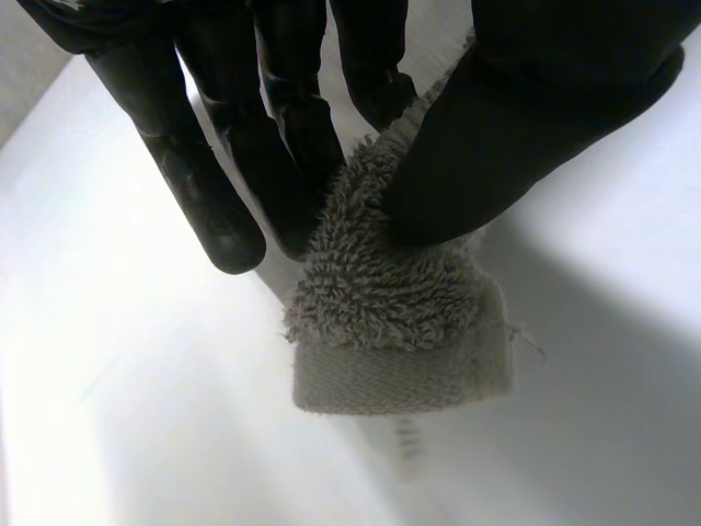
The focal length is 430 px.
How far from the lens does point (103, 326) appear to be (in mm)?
322

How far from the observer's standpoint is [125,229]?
35.9 cm

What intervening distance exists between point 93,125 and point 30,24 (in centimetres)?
22.8

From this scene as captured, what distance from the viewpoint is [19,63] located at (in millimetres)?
587

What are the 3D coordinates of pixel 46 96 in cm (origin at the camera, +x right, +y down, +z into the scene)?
(-43.6, -24.3, 61.0)

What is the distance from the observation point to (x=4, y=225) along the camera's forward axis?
51.3 cm

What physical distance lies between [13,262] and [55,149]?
0.152 metres

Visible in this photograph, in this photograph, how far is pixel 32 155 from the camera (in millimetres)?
553

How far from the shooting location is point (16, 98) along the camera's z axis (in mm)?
606

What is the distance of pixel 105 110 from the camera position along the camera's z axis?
1.593 ft

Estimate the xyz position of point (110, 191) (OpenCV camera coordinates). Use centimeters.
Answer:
(-22.8, -7.1, 40.4)

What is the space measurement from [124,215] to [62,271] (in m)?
0.086

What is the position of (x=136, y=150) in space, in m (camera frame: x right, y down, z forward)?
(-0.207, -0.112, 0.411)

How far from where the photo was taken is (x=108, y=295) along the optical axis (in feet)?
1.088

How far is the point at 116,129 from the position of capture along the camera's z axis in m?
0.454
